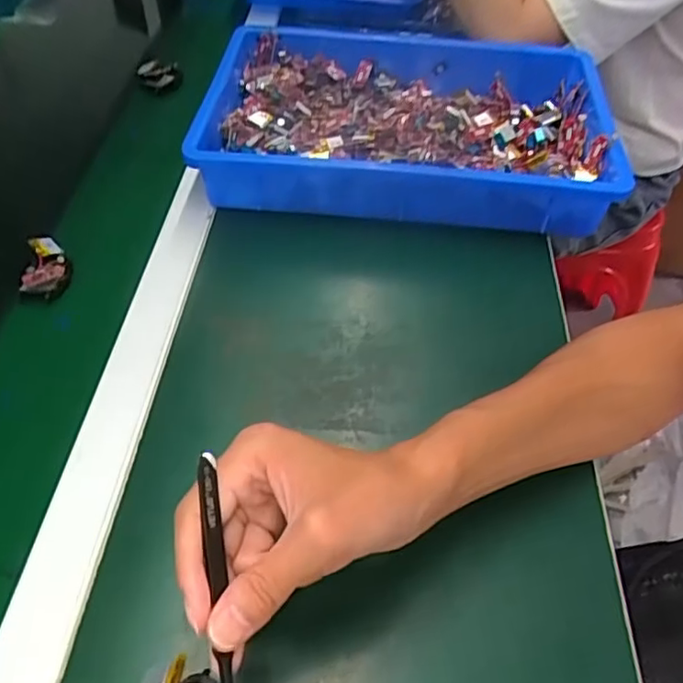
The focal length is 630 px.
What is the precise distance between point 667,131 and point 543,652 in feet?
2.495

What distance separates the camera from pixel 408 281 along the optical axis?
1.736 feet

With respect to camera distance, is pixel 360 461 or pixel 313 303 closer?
pixel 360 461

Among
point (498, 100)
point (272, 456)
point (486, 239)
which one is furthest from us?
point (498, 100)

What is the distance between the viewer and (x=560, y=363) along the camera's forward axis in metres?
0.388

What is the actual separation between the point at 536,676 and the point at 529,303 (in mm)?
273

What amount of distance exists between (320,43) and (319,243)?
0.853 feet

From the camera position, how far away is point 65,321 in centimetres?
51.8

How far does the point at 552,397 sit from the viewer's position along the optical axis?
369mm

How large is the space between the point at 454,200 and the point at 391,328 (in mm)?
128

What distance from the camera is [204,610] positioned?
0.268 m

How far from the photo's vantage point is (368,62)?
0.667m

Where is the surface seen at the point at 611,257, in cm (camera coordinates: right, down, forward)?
(44.5, -13.8, 104.6)

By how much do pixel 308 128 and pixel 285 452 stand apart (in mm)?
388

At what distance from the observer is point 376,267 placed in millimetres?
539

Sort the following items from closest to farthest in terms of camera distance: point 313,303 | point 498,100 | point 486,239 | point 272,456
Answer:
point 272,456
point 313,303
point 486,239
point 498,100

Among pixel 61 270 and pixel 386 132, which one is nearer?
pixel 61 270

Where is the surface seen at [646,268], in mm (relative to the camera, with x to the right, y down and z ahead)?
(523, -125, 1088)

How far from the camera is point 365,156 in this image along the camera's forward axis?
0.560m

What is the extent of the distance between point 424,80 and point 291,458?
0.504 metres

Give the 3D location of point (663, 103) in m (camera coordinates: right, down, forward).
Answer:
(0.424, -0.314, 0.836)

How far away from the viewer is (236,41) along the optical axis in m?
0.647
